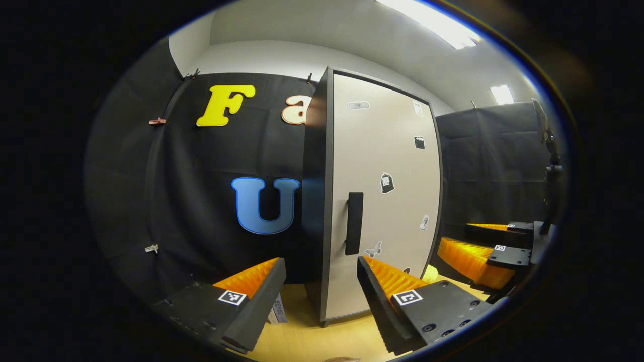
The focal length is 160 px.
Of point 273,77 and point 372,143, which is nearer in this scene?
point 372,143

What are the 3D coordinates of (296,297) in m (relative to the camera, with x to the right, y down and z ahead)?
(-0.117, 0.631, 0.588)

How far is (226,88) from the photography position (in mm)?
645

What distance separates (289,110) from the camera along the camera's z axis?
0.777 meters

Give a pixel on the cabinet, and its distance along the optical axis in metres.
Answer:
[372,196], 0.342 metres

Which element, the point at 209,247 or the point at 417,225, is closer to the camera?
the point at 417,225

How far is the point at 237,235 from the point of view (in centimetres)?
65.0

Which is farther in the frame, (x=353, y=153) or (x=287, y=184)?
(x=287, y=184)

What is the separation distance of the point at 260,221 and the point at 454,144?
1.489m

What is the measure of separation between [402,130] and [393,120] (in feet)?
0.125

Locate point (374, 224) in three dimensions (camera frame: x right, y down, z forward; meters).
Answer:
(0.125, 0.109, 0.344)

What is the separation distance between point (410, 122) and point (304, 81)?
2.574 ft

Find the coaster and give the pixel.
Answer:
(342, 359)

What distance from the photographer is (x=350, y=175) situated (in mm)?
329

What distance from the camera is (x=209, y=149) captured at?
2.056 feet

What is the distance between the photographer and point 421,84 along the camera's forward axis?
139.7 cm

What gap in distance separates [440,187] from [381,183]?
0.249m

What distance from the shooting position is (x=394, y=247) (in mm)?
362

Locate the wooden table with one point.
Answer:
(307, 337)

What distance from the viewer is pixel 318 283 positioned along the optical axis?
1.118 ft
